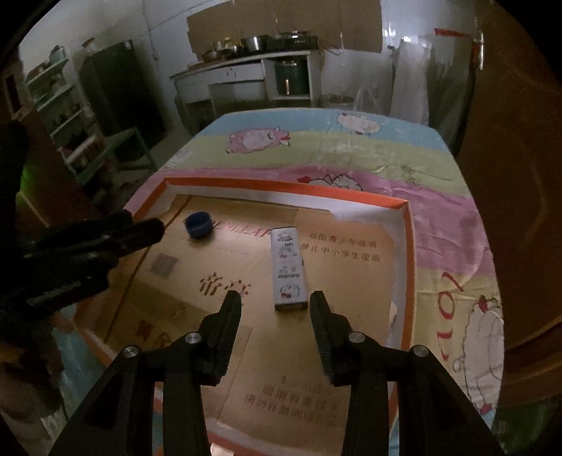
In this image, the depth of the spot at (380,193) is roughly 0.233 metres.
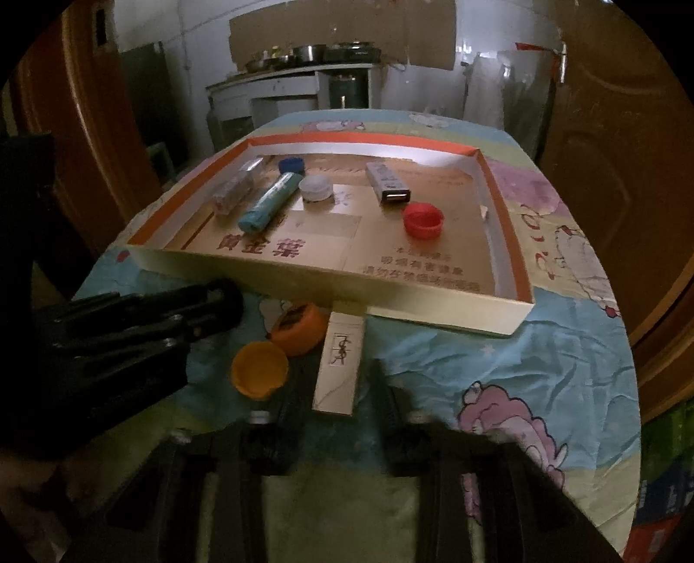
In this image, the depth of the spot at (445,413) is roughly 0.114 metres.
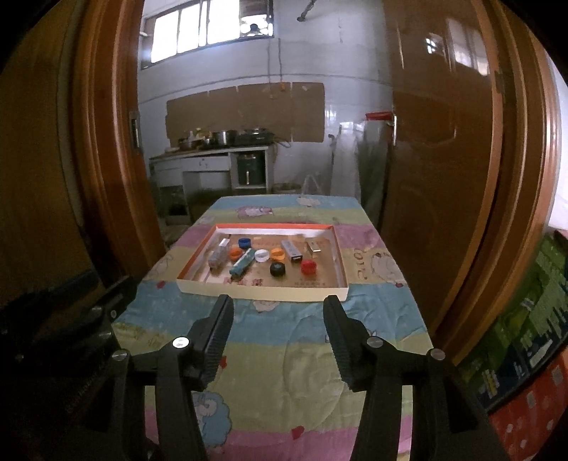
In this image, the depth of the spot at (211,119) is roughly 2.038 metres.
